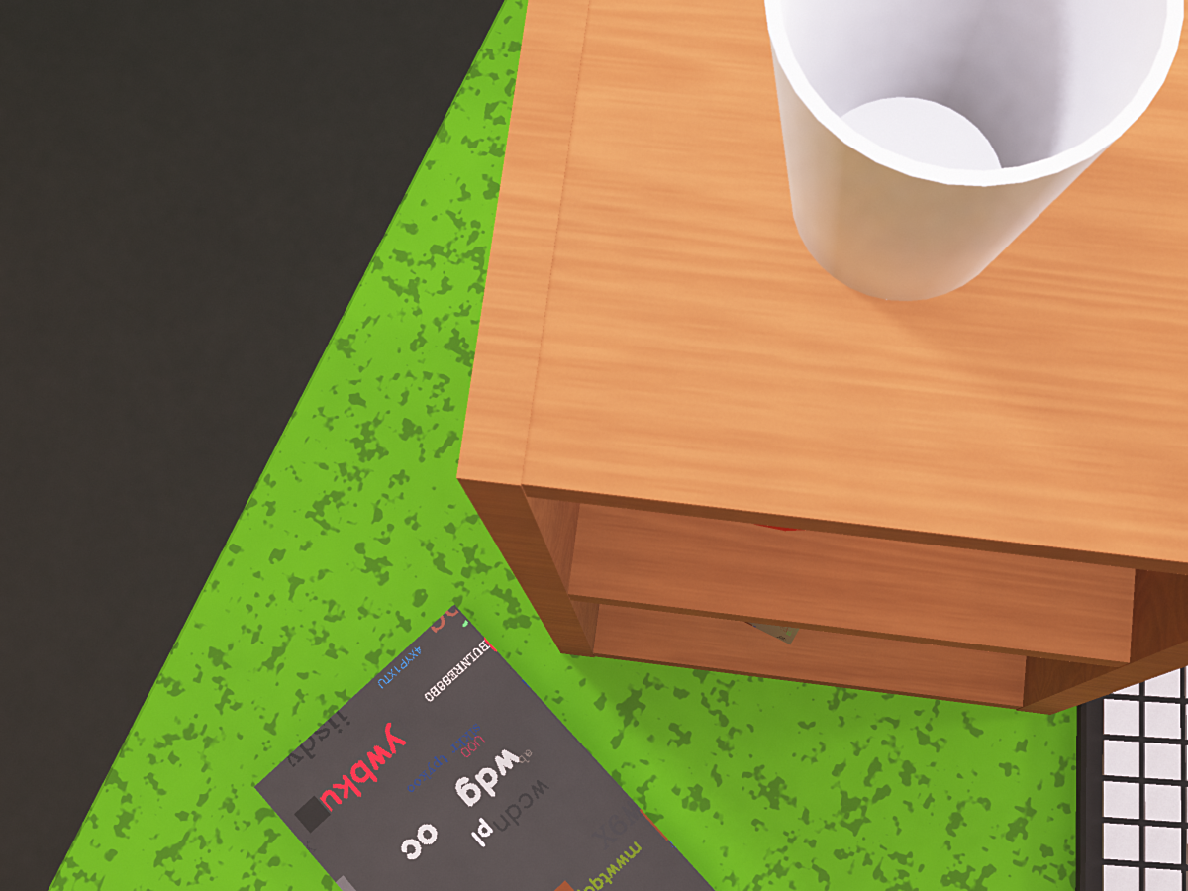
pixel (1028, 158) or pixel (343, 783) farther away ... Pixel (343, 783).
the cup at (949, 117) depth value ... 18.0 inches.
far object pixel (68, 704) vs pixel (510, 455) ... Pixel (68, 704).
